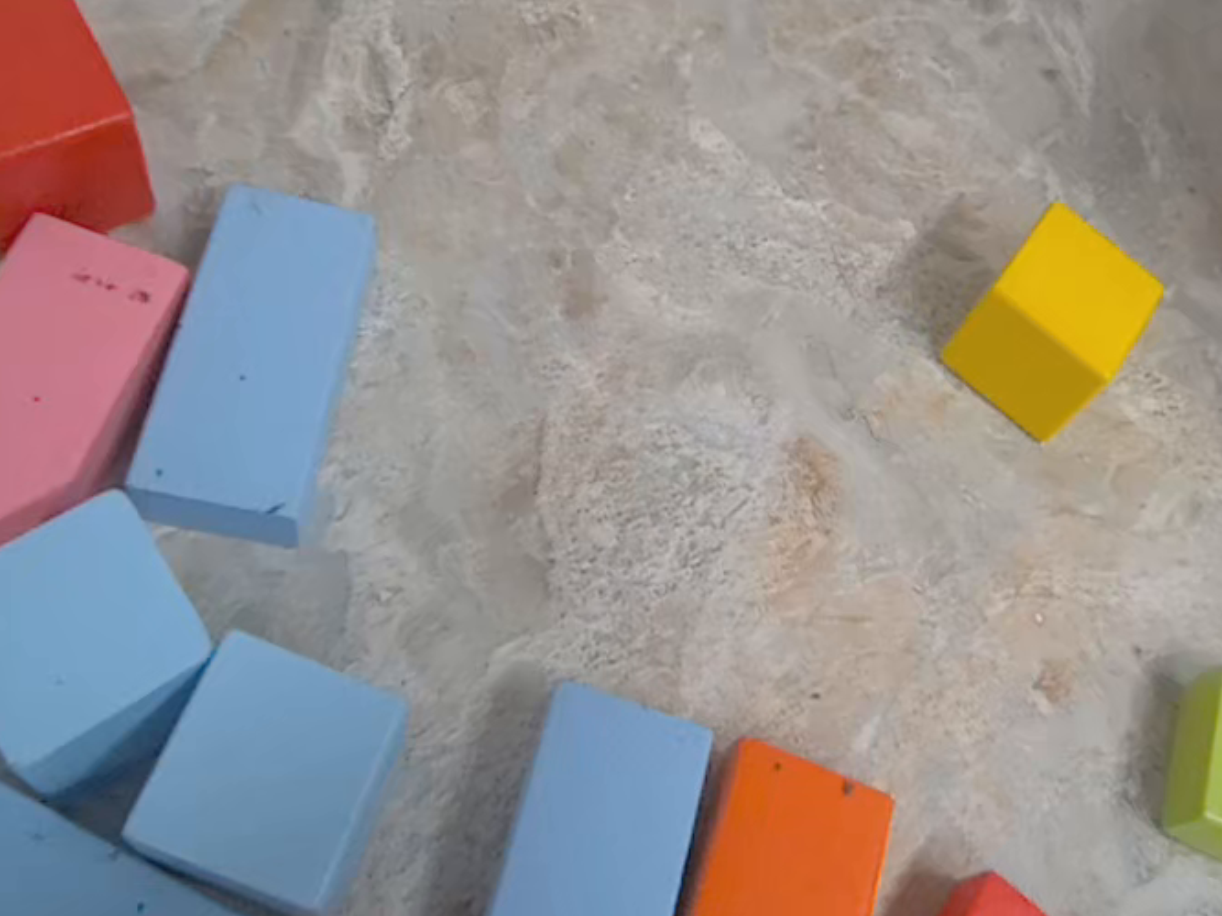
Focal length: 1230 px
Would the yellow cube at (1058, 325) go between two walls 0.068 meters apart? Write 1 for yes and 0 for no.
1
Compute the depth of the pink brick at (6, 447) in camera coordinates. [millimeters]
About 196 millimeters
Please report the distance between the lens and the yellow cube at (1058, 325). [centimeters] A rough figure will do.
About 24 centimeters
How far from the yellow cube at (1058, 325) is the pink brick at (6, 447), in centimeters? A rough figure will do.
About 19 centimeters
